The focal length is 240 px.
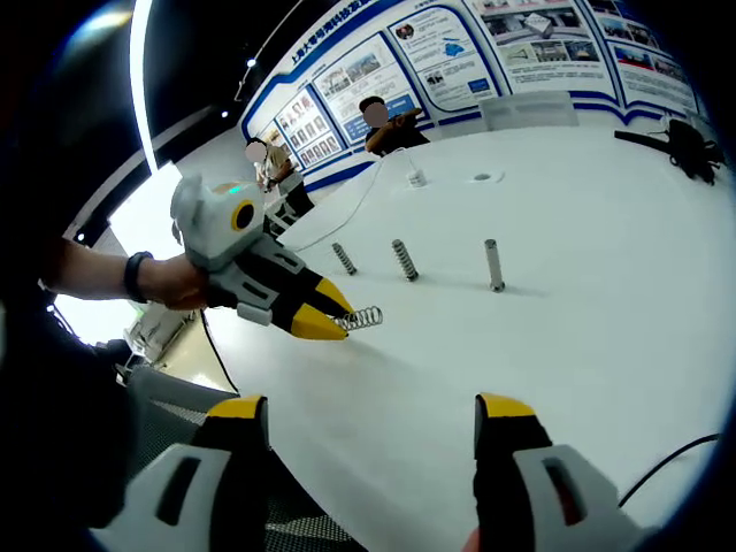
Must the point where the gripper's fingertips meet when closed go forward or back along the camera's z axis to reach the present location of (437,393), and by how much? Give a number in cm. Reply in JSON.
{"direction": "forward", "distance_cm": 5.8}

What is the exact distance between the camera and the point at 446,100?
162.7 centimetres

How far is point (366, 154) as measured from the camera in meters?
2.668

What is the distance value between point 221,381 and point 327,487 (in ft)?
6.769

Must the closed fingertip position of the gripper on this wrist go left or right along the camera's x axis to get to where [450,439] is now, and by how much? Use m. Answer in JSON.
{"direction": "right", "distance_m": 0.054}

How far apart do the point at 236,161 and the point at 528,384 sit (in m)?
5.323

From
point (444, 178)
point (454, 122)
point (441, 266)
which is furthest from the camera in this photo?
point (454, 122)

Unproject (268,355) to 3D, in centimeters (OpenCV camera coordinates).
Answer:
(-15.7, 10.7, 33.2)

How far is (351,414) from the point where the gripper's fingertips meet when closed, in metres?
0.101

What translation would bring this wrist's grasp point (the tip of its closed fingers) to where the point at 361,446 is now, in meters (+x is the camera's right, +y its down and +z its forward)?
(-0.013, 0.076, 0.048)

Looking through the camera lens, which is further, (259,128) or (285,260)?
(259,128)

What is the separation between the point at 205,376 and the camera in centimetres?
183.6

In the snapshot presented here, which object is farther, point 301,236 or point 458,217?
point 301,236

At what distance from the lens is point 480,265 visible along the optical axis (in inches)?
10.74

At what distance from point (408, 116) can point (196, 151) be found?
4178mm

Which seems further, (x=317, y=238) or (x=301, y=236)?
(x=301, y=236)

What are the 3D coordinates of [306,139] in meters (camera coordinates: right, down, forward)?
(-0.966, -2.132, 2.994)

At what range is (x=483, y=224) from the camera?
0.328 meters

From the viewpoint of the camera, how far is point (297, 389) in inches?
10.11

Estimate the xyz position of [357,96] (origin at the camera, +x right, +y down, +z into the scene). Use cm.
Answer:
(-16.9, -207.6, 205.8)

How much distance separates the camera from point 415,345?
0.763ft

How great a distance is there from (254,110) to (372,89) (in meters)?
2.552

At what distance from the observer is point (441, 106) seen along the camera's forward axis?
67.02 inches

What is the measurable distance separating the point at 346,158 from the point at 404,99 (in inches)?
48.68

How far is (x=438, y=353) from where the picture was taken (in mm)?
213

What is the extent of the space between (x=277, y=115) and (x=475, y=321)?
13.504 feet

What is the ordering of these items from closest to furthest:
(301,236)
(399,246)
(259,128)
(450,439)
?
(450,439)
(399,246)
(301,236)
(259,128)
